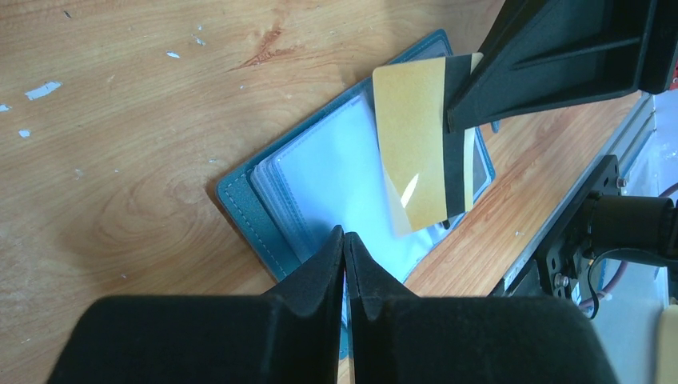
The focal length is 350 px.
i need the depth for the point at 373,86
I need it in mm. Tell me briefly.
The point at 373,86 appears at a camera distance of 154 mm.
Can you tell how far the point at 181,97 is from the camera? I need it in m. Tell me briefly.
The range from the camera to the point at 181,97 is 0.120 m.
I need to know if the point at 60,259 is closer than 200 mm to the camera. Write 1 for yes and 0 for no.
1
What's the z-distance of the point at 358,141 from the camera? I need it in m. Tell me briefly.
From the lens, the point at 358,141 is about 0.160 m away.
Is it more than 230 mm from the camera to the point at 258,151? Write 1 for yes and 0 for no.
0
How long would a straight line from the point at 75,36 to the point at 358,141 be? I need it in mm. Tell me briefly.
The real-world distance between the point at 75,36 and the point at 358,141 is approximately 107 mm.
